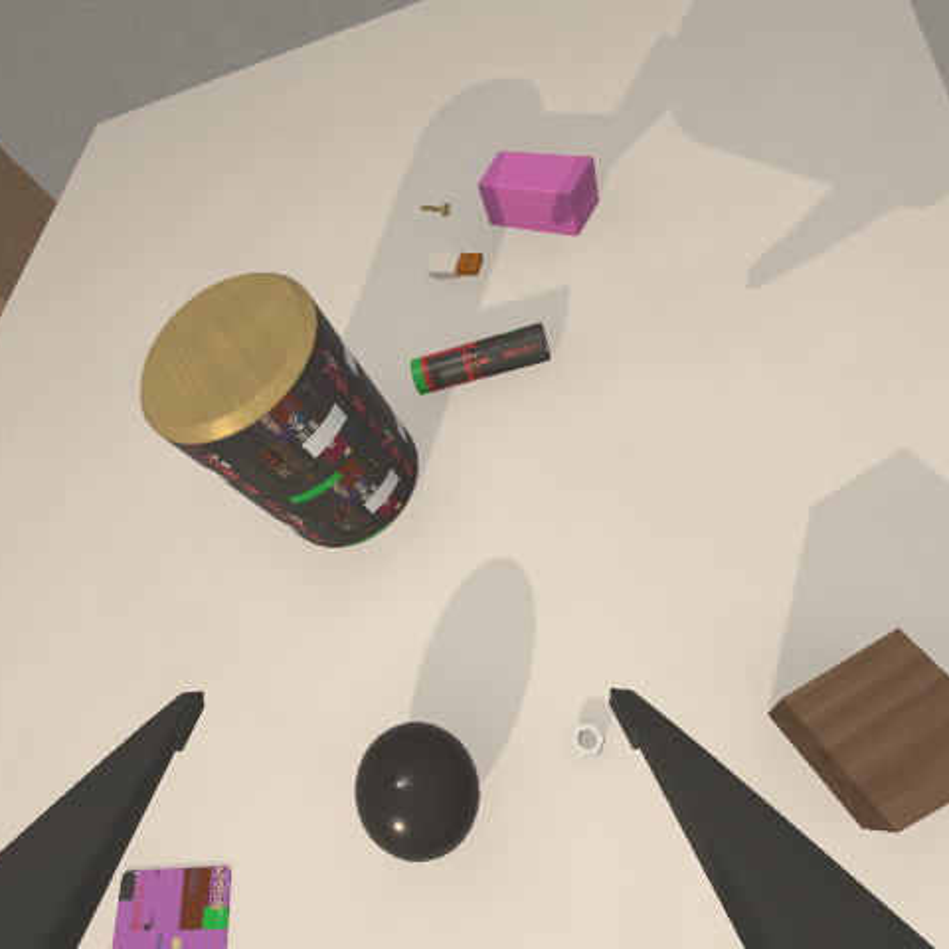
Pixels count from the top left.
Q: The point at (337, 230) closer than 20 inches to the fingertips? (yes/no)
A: Yes.
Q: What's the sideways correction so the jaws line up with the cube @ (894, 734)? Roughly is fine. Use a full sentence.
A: For the fingers to line up with the cube @ (894, 734), the hand should shift 5 inches right.
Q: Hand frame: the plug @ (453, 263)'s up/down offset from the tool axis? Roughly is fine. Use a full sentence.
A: In the eye-in-hand camera, the up/down gap between the gripper's aim and the plug @ (453, 263) is 4 inches up.
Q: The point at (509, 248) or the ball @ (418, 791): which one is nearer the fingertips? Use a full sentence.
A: Of the point at (509, 248) and the ball @ (418, 791), the fingers are closer to the ball @ (418, 791).
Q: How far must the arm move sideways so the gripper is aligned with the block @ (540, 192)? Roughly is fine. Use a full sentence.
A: In the left-right direction, the block @ (540, 192) is displaced from the claw by 3 inches right.
